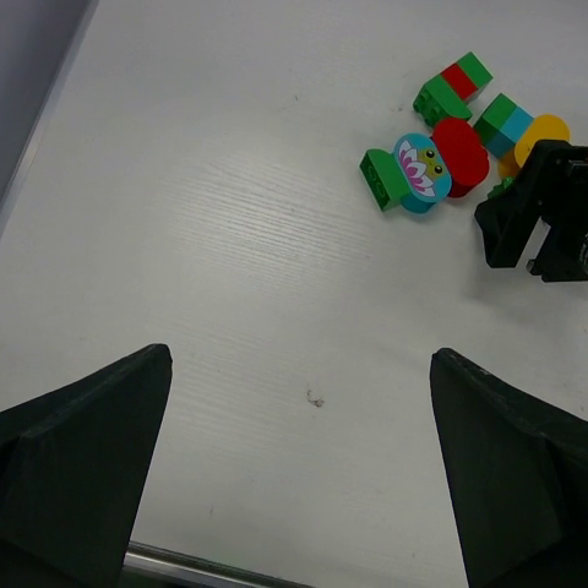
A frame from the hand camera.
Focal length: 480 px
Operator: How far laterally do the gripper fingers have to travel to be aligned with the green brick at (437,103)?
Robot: right 0.109 m
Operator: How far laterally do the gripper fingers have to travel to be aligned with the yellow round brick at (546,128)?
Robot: right 0.206 m
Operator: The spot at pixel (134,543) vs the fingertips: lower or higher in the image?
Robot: lower
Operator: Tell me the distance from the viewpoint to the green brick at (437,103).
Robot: 0.407 m
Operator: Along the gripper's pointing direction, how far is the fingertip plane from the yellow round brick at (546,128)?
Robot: 0.300 m
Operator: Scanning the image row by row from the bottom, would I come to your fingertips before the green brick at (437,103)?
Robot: yes
